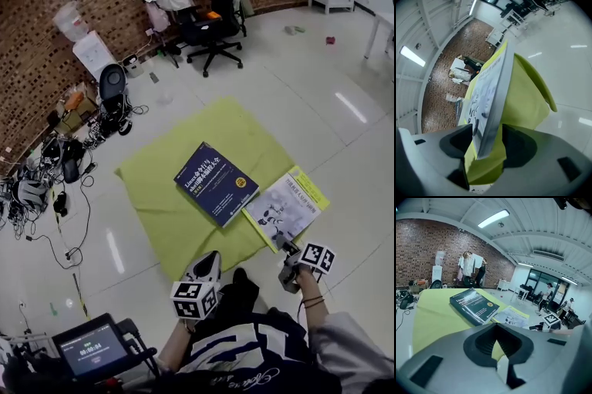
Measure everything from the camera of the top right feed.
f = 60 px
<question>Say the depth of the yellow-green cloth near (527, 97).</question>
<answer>6.2 in</answer>
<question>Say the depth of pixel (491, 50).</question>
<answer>110.1 in</answer>
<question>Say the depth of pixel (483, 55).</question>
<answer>103.9 in</answer>
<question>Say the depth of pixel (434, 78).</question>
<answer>66.6 in</answer>
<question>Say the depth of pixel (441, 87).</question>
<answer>76.3 in</answer>
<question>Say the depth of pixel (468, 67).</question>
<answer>88.8 in</answer>
